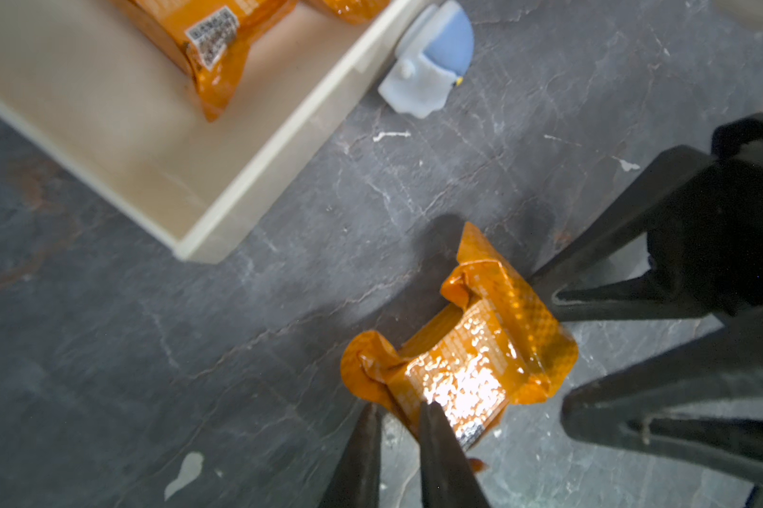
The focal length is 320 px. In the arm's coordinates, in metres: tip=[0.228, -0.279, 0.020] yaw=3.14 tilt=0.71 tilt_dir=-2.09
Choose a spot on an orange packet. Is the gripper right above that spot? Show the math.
Orange packet: pixel (459, 387)
Where the gripper would land: (399, 415)
Gap right in the image: about 0.018 m
Gap up in the image: about 0.006 m
Image right, in the arm's axes = (cos(yaw), sin(yaw)) = (cos(3.14), sin(3.14)) = (-1.000, 0.002)
Image up, in the arm's axes = (-sin(yaw), cos(yaw)) = (-0.002, -1.000)
Move = gap right * image right + gap up * image up = 0.018 * (-1.000, 0.002) + 0.006 * (-0.002, -1.000) = (-0.018, -0.006) m
New position = tip + move = (0.228, -0.279) + (-0.018, -0.006) = (0.210, -0.285) m
Length of the move = sqrt((-0.018)^2 + (-0.006)^2) = 0.019 m
Lined up (within 0.02 m)? 0.019 < 0.02, so yes
